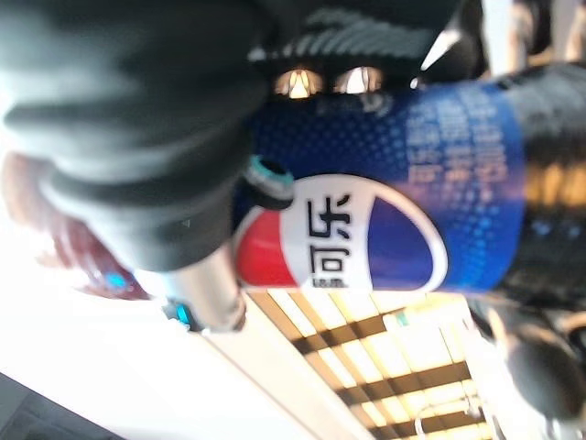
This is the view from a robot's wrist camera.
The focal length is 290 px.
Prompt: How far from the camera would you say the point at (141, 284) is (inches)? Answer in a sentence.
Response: Along the camera's viewing axis, the point at (141, 284) is 3 in out.

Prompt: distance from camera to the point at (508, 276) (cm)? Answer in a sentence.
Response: From where the picture was taken, the point at (508, 276) is about 8 cm away.

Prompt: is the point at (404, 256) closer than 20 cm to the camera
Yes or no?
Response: Yes.

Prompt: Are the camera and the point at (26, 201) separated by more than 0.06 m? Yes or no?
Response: Yes.

